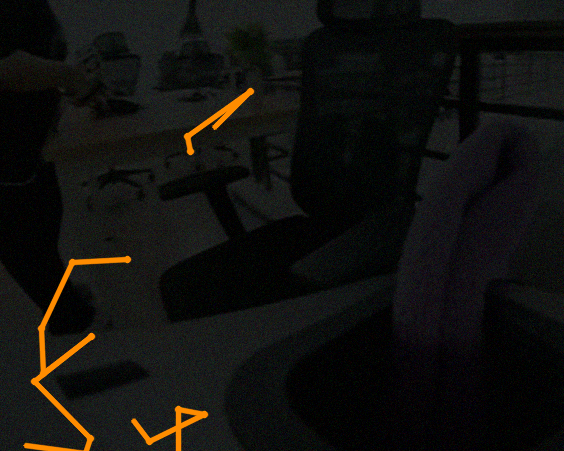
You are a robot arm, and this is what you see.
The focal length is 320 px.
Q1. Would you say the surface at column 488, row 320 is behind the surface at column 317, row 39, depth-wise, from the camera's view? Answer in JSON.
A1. {"estimate": false}

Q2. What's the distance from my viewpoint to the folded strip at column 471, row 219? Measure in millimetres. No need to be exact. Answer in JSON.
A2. {"estimate_mm": 82}

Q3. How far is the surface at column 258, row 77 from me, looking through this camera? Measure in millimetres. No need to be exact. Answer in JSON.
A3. {"estimate_mm": 1138}

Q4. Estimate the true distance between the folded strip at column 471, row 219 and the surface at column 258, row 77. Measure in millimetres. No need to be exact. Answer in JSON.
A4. {"estimate_mm": 1186}

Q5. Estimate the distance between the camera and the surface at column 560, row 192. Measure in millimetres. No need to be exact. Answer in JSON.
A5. {"estimate_mm": 293}

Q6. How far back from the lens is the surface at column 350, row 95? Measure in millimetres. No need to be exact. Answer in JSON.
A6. {"estimate_mm": 760}

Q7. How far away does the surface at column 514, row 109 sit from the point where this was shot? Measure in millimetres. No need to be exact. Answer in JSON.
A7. {"estimate_mm": 618}

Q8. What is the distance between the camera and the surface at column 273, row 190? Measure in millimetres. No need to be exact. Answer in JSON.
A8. {"estimate_mm": 2154}

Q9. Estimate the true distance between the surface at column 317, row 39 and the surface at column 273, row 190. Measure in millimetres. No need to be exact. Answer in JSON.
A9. {"estimate_mm": 1365}

